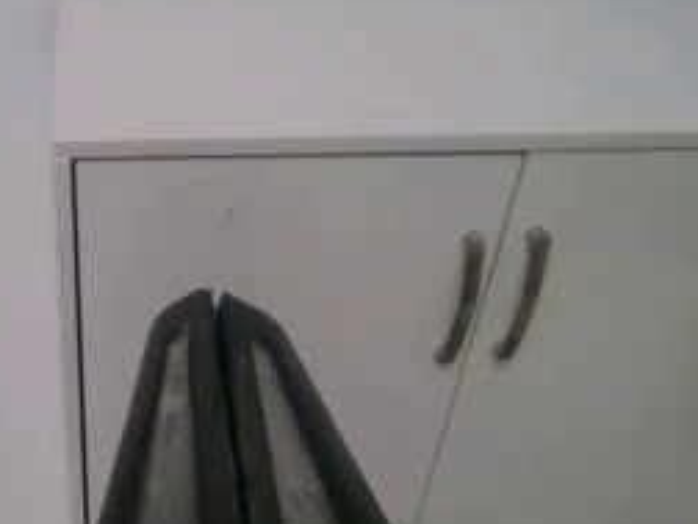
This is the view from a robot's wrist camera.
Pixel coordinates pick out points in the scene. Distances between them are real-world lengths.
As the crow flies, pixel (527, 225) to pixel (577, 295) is 7.8 cm.
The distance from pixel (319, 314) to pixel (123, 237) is 15.0 cm.
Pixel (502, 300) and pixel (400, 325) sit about 7.1 cm from each other.
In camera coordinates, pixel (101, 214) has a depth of 52.8 cm.
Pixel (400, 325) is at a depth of 64.8 cm.
